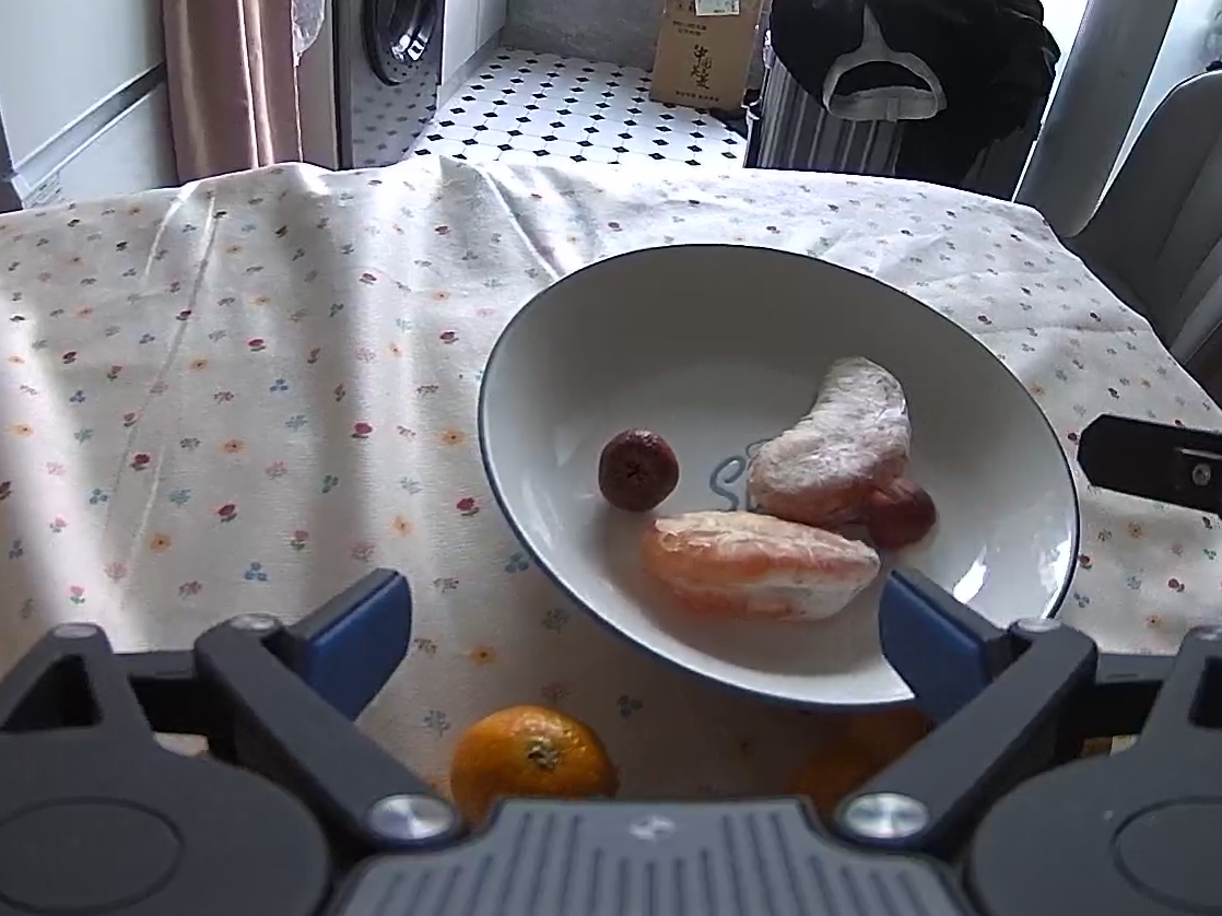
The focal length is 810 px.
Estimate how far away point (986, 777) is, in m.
0.064
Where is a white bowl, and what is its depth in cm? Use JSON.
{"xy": [551, 336], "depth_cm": 28.8}
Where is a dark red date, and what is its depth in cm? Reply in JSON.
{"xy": [638, 469], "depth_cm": 25.7}
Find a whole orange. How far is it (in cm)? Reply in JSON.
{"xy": [529, 756], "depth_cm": 17.3}
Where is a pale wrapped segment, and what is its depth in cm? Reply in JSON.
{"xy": [835, 445], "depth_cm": 28.1}
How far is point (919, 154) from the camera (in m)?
1.175
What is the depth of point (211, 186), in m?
0.395
